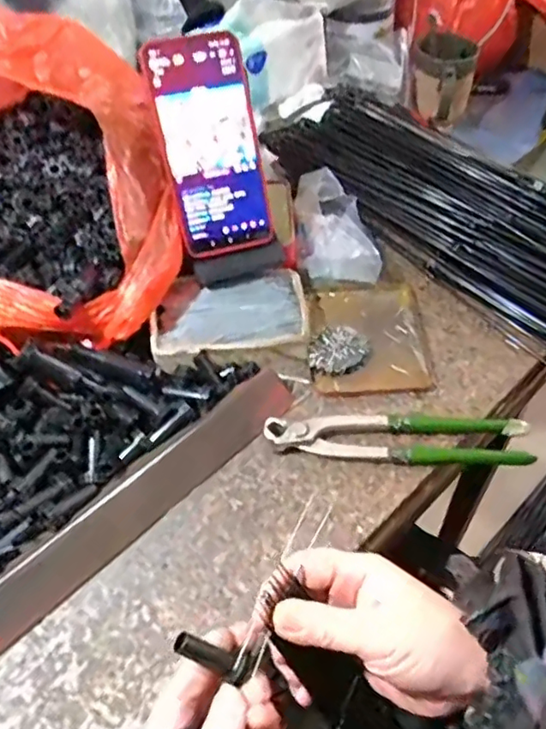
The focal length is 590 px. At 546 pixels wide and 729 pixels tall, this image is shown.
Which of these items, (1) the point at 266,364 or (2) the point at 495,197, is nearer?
(1) the point at 266,364

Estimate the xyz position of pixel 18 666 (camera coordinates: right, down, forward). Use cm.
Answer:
(-15.3, 18.2, 36.6)

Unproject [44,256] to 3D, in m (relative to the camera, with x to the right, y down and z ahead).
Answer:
(-0.181, -0.086, 0.479)

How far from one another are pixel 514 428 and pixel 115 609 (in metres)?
0.312

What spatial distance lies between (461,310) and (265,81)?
375 mm

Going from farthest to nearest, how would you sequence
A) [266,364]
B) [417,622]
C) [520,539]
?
[520,539] > [266,364] > [417,622]

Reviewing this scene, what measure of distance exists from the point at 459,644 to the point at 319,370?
0.253 m

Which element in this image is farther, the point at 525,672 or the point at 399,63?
the point at 399,63

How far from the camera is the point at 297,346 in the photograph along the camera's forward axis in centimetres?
49.0

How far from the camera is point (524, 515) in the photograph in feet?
3.948

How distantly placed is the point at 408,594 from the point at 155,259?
311 mm

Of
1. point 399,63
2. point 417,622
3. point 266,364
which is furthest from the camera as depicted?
point 399,63

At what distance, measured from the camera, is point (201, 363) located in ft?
1.543

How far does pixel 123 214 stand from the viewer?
0.460 metres

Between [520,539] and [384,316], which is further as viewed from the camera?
[520,539]

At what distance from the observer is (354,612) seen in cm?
29.8

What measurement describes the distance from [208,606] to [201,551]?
0.123 ft

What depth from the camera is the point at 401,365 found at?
0.501m

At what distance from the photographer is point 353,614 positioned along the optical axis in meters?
0.298

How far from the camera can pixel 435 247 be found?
0.560 meters

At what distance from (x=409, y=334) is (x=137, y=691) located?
0.343 metres

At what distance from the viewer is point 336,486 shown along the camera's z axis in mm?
434

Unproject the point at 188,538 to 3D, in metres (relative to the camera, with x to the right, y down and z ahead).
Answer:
(-0.058, 0.120, 0.414)
